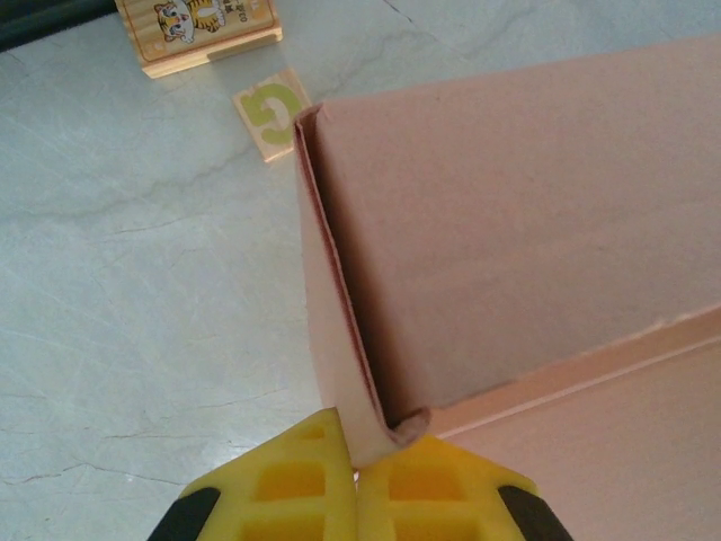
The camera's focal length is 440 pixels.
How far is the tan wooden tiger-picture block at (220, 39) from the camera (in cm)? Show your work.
Actual size ≈ 6.0 cm
Endpoints: (131, 39), (281, 39)
Apparent size = 281 - 131 = 150 px
Distance = focal length × actual size / apparent size = 440 × 6.0 / 150 = 17.6 cm
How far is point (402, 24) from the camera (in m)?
0.202
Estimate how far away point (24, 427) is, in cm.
20.5
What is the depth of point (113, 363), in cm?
20.6
